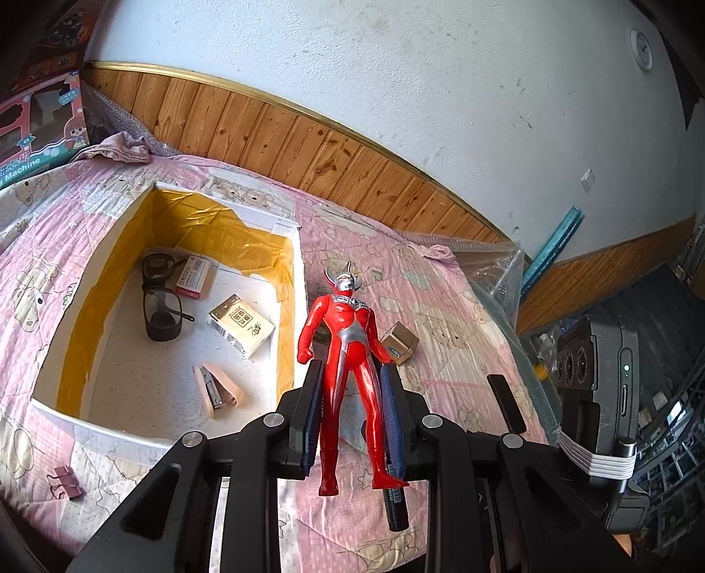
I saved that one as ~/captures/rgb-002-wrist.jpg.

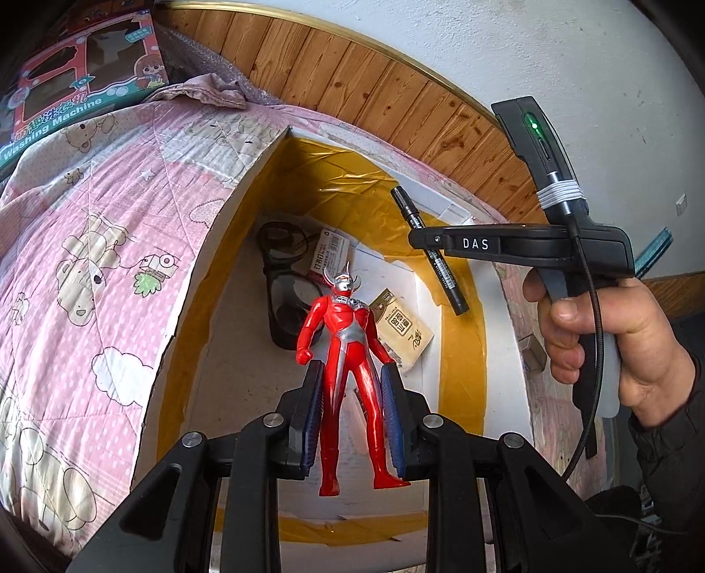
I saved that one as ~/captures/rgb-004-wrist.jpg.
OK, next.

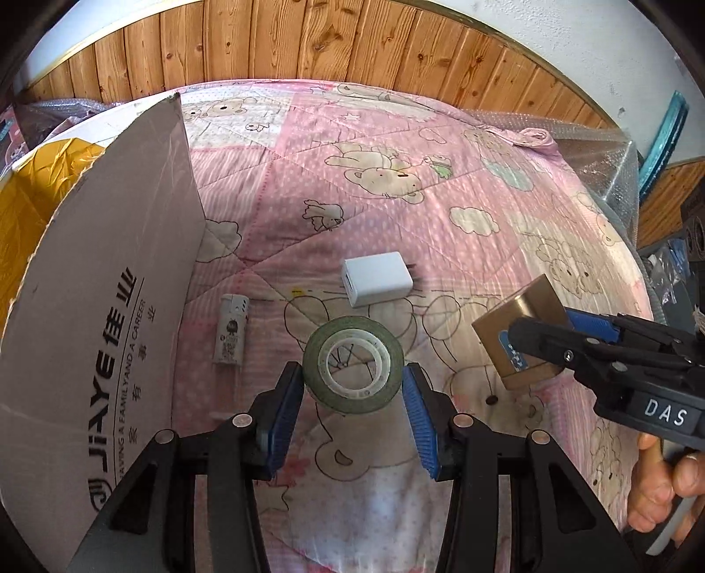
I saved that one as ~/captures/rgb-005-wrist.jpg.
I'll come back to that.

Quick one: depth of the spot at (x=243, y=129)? 28.4 cm
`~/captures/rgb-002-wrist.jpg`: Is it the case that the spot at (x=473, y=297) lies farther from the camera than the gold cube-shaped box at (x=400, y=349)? yep
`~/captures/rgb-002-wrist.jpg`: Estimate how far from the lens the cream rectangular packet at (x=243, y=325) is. 32.2 cm
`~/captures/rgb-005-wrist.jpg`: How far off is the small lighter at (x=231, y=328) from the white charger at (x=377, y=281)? 10.0 cm
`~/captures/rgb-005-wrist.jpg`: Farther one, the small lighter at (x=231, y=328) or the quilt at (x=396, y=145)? the quilt
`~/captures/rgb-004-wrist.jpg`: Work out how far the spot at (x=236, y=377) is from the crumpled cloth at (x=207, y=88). 49.9 cm
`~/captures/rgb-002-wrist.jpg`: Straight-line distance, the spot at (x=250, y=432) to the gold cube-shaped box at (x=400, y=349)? 39.3 cm
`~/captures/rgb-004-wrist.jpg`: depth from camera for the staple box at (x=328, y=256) 29.3 cm
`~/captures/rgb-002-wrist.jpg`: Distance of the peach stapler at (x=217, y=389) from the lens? 25.9 cm
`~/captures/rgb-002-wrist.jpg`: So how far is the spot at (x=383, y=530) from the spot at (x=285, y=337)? 27.3 cm
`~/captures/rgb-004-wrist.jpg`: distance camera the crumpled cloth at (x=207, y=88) 33.1 cm
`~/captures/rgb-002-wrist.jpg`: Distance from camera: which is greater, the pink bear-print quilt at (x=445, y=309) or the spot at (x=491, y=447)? the pink bear-print quilt at (x=445, y=309)
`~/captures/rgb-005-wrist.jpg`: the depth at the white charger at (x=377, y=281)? 18.1 cm
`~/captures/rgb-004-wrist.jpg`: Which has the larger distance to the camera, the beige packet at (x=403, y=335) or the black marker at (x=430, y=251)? the beige packet
